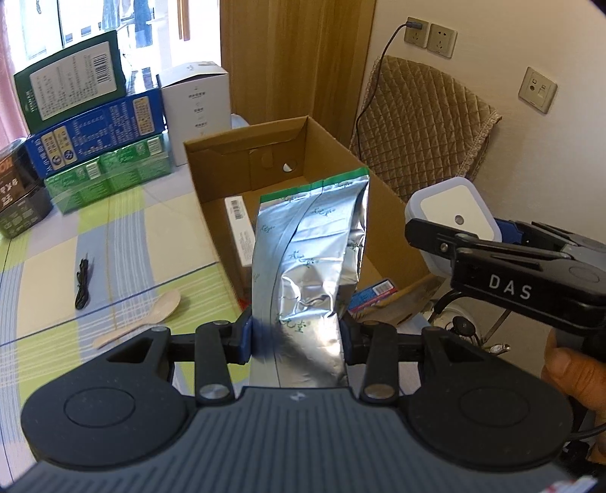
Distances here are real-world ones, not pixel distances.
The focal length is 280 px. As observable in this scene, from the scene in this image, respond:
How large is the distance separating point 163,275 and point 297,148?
30.1 cm

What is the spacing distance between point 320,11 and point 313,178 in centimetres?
52.3

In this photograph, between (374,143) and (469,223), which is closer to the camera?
(469,223)

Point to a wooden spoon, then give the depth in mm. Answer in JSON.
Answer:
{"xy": [165, 306], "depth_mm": 337}

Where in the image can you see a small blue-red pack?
(373, 294)

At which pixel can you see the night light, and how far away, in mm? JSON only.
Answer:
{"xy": [451, 216], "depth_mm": 175}

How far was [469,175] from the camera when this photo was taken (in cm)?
61.8

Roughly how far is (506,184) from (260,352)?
741 millimetres

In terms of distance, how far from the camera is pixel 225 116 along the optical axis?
50.9 centimetres

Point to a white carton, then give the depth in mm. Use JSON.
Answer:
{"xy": [238, 231], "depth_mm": 337}

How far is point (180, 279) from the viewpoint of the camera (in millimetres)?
371

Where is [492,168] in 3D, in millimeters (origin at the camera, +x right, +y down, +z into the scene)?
(507, -191, 589)

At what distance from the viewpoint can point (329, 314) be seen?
0.358 feet

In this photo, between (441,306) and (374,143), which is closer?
(441,306)

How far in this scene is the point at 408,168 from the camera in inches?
29.31

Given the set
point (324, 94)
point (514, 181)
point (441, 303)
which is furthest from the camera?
point (324, 94)

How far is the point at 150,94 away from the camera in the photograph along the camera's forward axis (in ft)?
1.254

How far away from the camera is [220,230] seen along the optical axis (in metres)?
0.429

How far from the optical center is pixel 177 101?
0.432 metres

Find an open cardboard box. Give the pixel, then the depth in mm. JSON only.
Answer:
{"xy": [211, 159], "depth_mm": 407}

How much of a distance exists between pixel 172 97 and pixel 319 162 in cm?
29.0

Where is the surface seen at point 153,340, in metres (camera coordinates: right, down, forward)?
(-0.048, 0.033, 0.081)

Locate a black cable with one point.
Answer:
(83, 280)
